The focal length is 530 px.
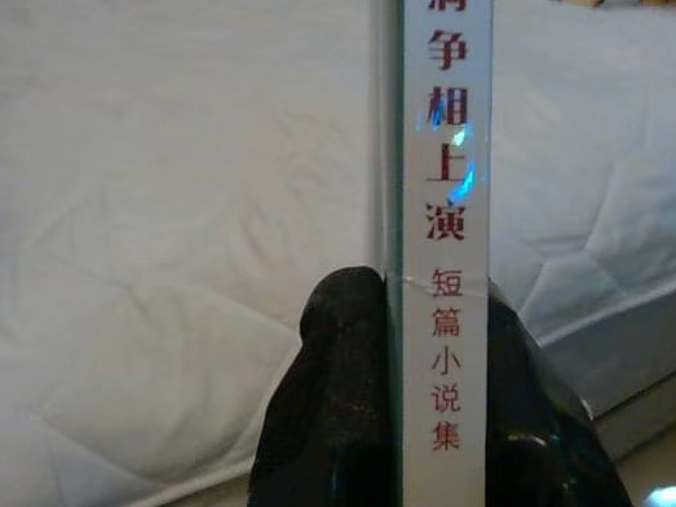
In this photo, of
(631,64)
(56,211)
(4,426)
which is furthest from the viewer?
(631,64)

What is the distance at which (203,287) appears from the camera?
0.36 meters

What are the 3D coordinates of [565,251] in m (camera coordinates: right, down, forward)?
(0.179, -0.001, 0.406)

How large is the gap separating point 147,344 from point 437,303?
311 mm

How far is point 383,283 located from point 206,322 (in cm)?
28.3

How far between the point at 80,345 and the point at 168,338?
0.172 feet

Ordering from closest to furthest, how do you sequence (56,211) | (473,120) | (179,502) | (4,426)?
(473,120) → (4,426) → (179,502) → (56,211)

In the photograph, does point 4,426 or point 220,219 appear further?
point 220,219

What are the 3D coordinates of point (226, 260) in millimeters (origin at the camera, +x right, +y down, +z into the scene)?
(-78, 6, 371)

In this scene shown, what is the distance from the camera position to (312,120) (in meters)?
0.48

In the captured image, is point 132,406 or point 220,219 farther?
point 220,219

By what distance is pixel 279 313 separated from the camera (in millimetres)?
356

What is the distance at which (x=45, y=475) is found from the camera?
1.022 feet

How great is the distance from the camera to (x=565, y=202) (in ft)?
1.36

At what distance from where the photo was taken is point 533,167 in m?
0.43

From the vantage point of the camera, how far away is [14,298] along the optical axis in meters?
0.35

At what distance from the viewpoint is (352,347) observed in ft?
0.23

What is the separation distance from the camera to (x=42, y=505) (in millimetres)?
314

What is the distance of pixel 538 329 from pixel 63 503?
1.152 ft

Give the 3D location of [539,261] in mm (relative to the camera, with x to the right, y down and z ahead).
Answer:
(156, 7, 400)

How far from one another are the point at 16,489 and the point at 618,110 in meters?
0.54

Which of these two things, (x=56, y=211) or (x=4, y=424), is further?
(x=56, y=211)

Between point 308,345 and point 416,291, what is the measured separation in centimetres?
2.1
